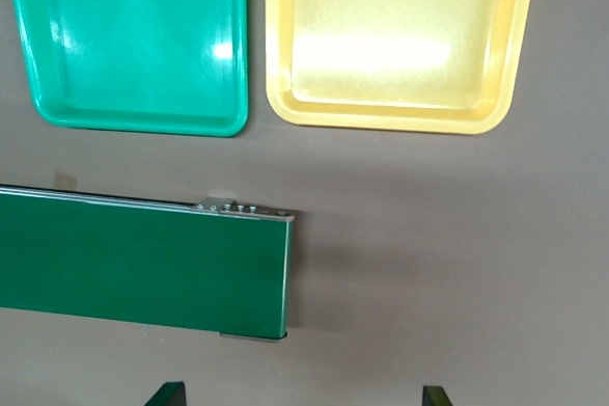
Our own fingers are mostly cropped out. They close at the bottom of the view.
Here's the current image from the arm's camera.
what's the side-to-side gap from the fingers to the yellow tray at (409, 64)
right: 0.10 metres

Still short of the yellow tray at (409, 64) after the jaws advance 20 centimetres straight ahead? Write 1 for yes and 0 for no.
1

